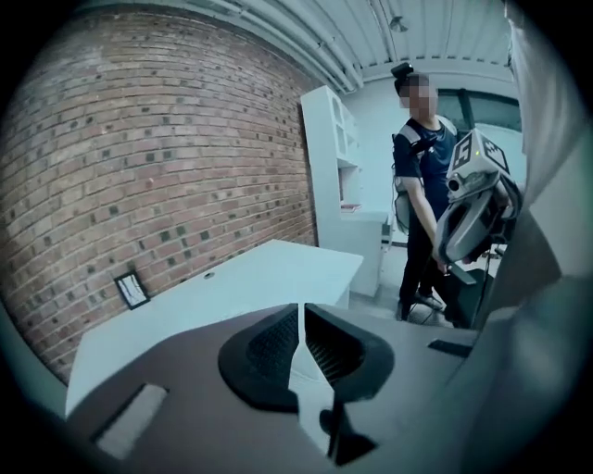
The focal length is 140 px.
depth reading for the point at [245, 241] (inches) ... 32.4
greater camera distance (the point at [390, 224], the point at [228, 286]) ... point at [390, 224]
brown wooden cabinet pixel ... not found
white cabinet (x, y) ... [338, 184]
